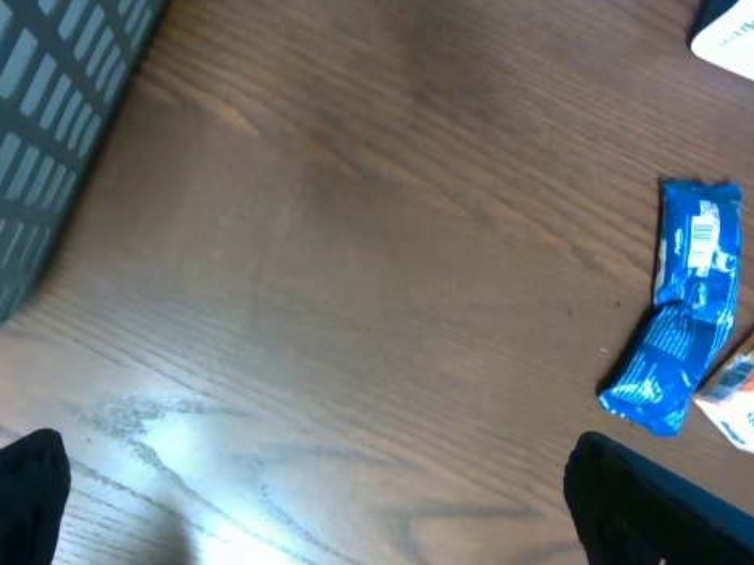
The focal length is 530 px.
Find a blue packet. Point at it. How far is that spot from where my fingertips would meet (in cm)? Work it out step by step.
Where the fingertips would meet: pixel (307, 461), depth ≈ 9.5 cm
Blue packet: pixel (688, 328), depth ≈ 36.7 cm
Ahead = object depth - fingertip depth = 36.7 - 9.5 = 27.2 cm
Right of the fingertips ≈ 26.6 cm
Down from the fingertips ≈ 0.4 cm
Distance = √(ahead² + right² + down²) = √(27.2² + 26.6² + 0.4²) = 38.0 cm
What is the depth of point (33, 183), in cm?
25.3
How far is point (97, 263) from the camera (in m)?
0.356
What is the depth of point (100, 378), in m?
0.355
